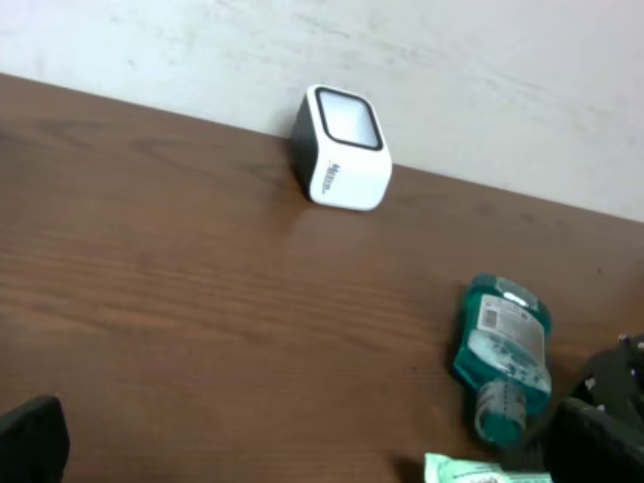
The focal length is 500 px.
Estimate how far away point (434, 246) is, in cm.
53.3
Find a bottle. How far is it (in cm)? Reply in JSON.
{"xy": [500, 362], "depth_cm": 35.1}
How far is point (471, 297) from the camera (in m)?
0.412
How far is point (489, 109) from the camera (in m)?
0.661
